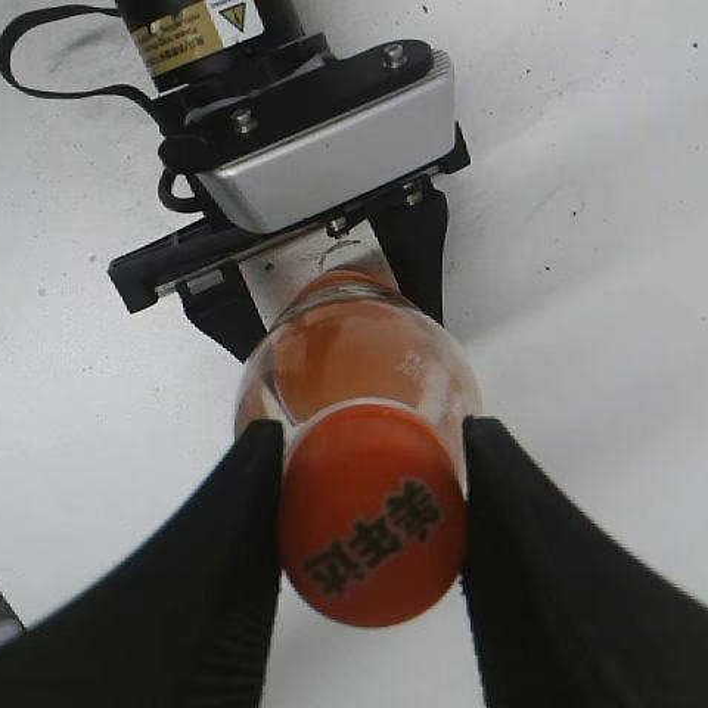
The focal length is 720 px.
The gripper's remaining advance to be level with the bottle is 2 centimetres.
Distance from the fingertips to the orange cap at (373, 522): 2 centimetres.
